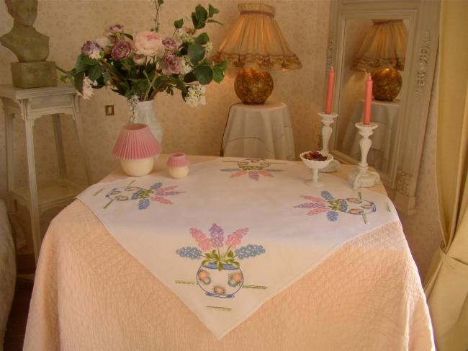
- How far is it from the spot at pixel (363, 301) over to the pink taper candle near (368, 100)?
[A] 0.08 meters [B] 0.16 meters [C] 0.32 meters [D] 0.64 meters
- D
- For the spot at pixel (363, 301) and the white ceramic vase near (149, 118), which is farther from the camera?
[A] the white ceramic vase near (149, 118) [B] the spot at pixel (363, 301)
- A
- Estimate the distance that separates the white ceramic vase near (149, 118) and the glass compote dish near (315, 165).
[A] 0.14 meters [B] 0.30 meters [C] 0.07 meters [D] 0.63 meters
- D
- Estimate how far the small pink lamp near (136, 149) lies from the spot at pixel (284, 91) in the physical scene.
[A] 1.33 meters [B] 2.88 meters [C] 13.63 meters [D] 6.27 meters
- A
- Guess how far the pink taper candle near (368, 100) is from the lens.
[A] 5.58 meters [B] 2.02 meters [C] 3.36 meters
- B
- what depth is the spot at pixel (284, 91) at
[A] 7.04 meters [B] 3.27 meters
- B
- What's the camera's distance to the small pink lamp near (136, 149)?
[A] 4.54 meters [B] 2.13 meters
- B
